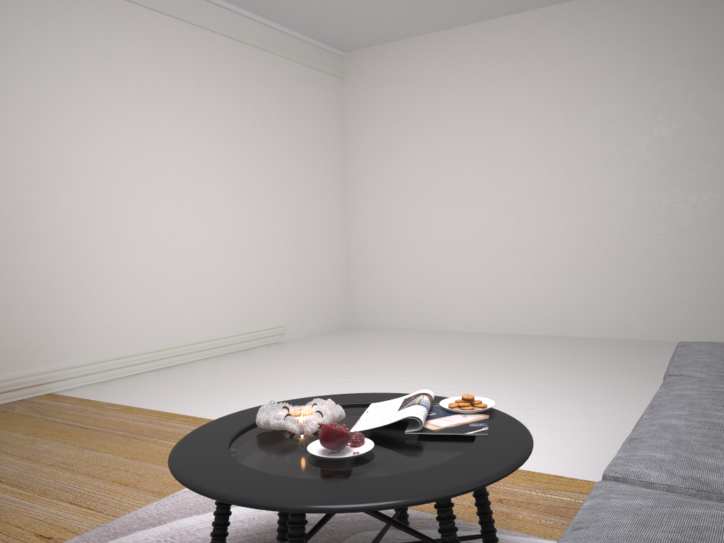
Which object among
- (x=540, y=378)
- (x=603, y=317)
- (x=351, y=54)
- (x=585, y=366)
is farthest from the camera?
(x=351, y=54)

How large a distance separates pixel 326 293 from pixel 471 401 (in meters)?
5.26

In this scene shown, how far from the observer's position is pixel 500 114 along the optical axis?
251 inches

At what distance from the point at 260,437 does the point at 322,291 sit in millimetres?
5297

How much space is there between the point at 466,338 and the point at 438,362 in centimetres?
127

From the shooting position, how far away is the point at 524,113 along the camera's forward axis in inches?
246

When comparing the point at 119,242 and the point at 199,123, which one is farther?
the point at 199,123

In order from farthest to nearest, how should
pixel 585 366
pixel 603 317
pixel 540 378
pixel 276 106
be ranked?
pixel 276 106, pixel 603 317, pixel 585 366, pixel 540 378

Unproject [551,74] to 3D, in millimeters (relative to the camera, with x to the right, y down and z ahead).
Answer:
(1602, -1922, 6092)

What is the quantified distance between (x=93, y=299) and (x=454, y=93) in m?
4.09

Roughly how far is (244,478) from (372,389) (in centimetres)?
282

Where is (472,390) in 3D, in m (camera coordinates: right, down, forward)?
(0.55, 0.76, 4.04)

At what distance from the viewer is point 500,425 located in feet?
5.63

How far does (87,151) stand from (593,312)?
459 cm

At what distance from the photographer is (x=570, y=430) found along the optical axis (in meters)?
3.12

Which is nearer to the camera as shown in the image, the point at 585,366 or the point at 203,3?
the point at 585,366

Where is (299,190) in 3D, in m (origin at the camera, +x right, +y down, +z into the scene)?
(-0.93, -0.87, 6.66)

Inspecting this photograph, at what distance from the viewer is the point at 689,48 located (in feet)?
17.9

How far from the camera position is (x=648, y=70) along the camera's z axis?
5.65 meters

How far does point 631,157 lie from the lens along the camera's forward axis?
227 inches

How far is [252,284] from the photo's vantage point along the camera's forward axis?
6045 millimetres

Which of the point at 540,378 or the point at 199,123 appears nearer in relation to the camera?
the point at 540,378

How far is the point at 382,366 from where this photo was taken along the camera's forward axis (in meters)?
4.94
